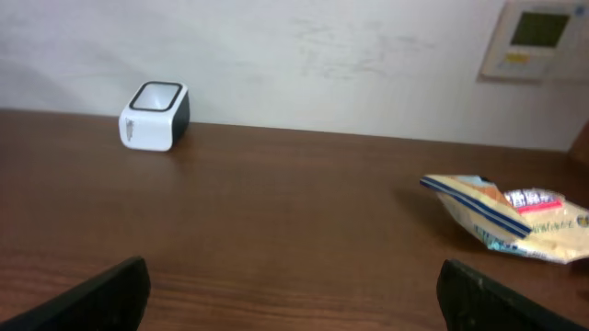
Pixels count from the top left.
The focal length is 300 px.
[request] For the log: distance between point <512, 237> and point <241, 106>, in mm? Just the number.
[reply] 502
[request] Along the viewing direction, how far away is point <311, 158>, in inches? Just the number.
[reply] 20.6
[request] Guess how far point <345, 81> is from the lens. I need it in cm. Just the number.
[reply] 58.5
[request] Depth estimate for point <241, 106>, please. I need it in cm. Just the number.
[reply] 62.3
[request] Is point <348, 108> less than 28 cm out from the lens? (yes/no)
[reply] no
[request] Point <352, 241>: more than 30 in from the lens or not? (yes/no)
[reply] no
